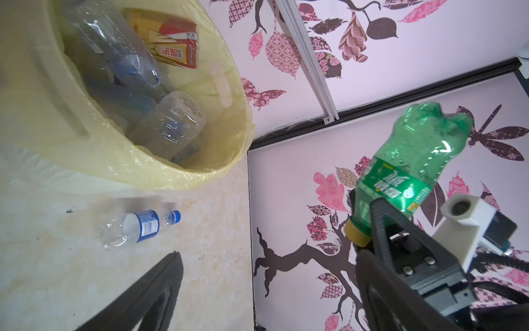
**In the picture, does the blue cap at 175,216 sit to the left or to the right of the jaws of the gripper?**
left

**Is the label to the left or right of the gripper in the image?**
left

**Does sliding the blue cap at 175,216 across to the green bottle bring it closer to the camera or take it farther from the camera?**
closer

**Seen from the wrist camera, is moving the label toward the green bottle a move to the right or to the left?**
right

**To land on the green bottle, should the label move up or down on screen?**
up

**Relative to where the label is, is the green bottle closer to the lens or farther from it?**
closer

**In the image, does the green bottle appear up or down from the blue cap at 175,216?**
up

